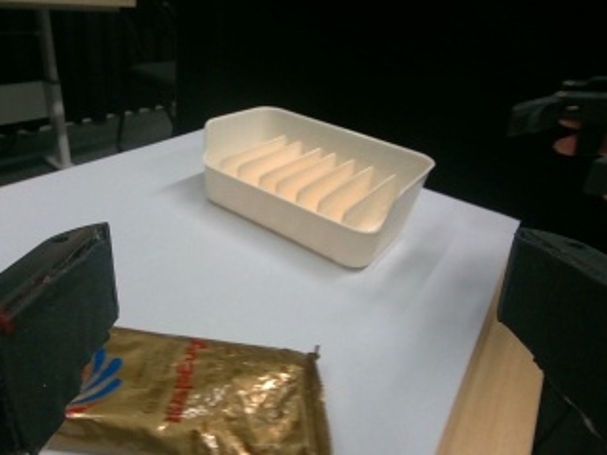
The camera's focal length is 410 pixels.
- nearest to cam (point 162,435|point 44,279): point 44,279
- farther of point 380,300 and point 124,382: point 380,300
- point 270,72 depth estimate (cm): 139
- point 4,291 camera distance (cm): 6
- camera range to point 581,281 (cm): 8
